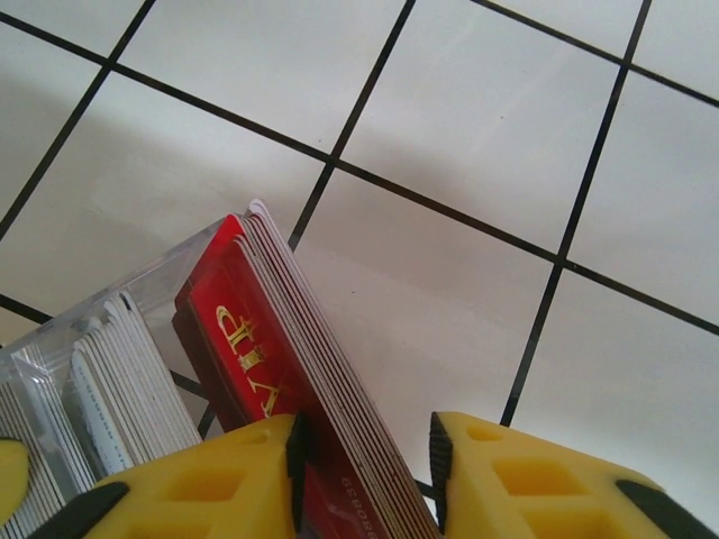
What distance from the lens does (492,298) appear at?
172mm

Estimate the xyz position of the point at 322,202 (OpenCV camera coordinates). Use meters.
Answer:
(-0.014, -0.028, 0.174)

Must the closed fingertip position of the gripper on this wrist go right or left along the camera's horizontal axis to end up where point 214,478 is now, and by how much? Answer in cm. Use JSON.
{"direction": "left", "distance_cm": 2.5}

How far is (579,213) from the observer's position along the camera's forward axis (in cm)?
18.2

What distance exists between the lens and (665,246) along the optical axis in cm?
18.2

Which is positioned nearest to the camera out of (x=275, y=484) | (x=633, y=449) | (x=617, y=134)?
(x=275, y=484)

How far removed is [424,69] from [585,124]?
0.242ft

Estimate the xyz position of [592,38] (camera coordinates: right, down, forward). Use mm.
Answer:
(105, -106, 198)

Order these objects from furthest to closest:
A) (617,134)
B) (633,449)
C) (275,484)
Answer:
(617,134) > (633,449) > (275,484)

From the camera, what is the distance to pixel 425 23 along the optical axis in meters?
0.194

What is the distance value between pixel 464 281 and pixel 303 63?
0.112m

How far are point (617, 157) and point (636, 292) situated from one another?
0.058 meters

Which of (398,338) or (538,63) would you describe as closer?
(398,338)

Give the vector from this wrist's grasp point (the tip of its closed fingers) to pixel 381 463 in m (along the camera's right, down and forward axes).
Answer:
(0.002, 0.002, -0.009)

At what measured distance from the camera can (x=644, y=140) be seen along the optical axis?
0.190m

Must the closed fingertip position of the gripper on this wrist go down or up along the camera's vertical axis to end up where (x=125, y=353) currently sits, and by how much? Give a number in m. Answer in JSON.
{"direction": "up", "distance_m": 0.017}

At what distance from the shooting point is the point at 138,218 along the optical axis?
16.8cm

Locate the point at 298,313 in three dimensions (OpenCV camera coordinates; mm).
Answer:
(-12, 8, 87)

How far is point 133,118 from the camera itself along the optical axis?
175 millimetres

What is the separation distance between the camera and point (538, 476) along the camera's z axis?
2.75 inches

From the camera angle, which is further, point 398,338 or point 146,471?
point 398,338

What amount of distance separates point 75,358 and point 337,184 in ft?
0.362

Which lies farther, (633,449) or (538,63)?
(538,63)

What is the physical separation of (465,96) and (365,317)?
0.104 meters

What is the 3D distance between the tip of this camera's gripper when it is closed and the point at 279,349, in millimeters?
27

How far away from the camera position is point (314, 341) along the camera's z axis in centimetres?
8.7

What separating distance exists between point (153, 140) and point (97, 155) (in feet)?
0.072
